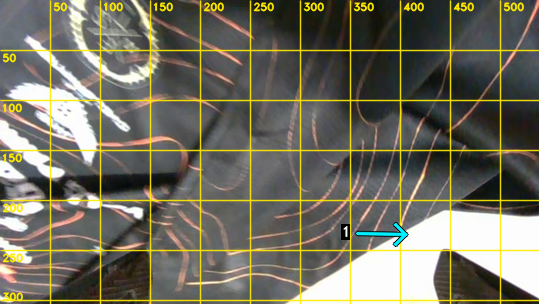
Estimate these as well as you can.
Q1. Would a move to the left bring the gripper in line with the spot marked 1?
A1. no

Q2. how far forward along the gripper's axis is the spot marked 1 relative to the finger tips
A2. I'd say 5.0 centimetres.

